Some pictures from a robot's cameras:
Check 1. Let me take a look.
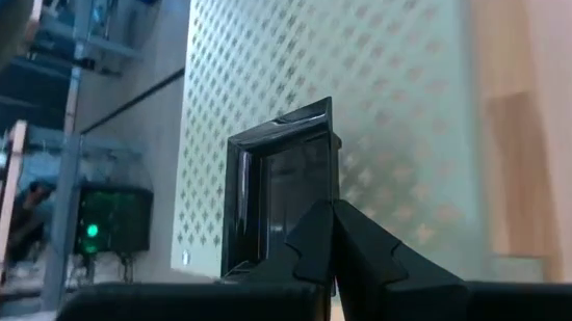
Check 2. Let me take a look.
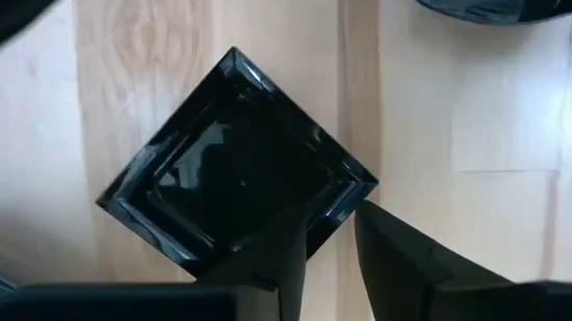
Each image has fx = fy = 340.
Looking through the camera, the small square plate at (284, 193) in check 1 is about 0.13m away.
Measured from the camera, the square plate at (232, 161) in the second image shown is 0.12m away.
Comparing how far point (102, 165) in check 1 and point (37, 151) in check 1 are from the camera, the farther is point (102, 165) in check 1.
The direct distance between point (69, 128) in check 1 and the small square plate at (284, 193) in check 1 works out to 4.47m.
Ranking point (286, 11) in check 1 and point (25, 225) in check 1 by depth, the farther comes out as point (25, 225) in check 1.
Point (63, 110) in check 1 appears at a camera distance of 3.79m.
